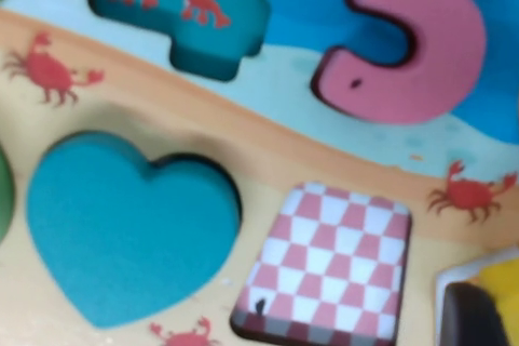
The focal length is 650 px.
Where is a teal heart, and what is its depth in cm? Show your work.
Position in the image: (119, 226)
Opposite edges: (49, 268), (211, 163)
Size in the image = √((211 - 49)² + (268 - 163)²) = 193 px
True size ≈ 2.8 cm
Distance = focal length · true size / size in the image = 650 · 2.8 / 193 = 9.4 cm
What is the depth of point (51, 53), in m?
0.09
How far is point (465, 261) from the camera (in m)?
0.11
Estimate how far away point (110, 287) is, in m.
0.10
